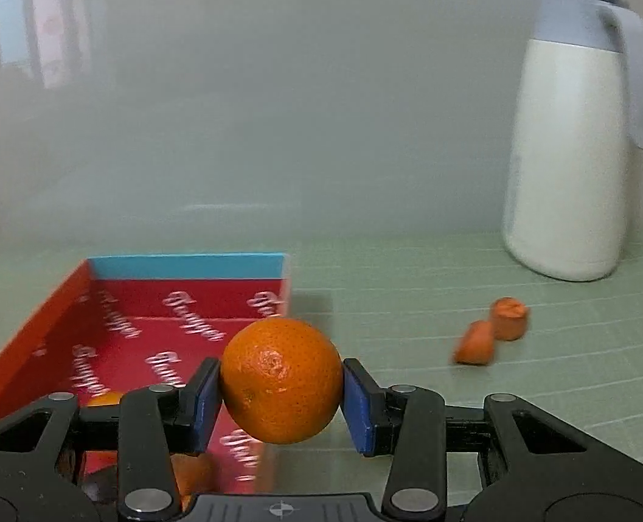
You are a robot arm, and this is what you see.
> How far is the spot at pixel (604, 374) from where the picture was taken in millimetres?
270
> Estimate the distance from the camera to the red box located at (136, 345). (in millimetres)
319
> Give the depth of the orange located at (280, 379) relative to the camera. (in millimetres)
125
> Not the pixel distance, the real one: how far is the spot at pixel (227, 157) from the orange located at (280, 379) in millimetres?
389
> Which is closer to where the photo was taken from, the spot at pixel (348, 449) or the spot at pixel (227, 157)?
spot at pixel (348, 449)
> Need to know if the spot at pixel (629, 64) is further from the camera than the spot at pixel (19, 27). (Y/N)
N.
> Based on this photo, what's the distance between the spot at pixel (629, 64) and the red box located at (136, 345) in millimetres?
422
